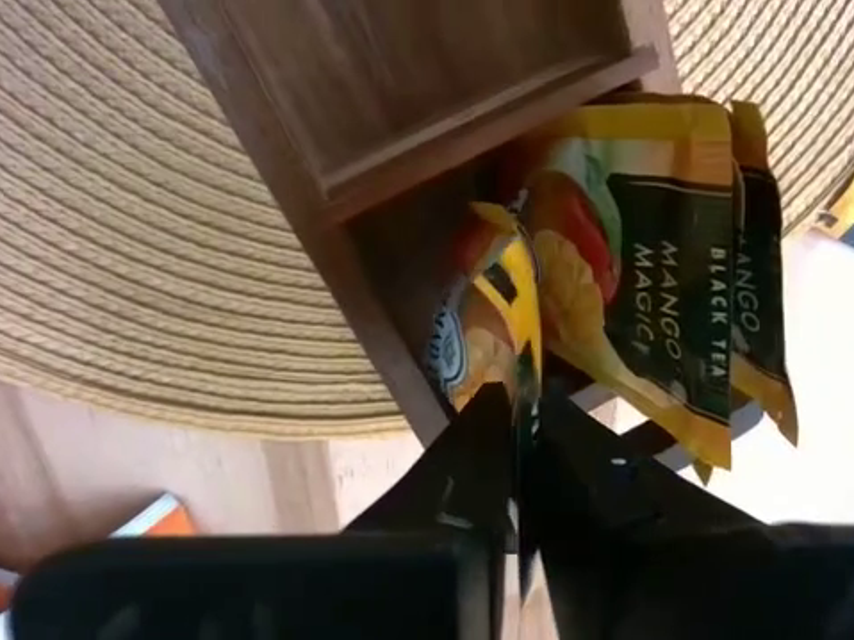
Question: Is the tea packets near column 671, row 266 on the left or right of the gripper as seen in the photo?
Answer: Right

Question: Determine the axial distance between the fingertips and the tea packets near column 671, row 266.
Answer: 0.8 cm

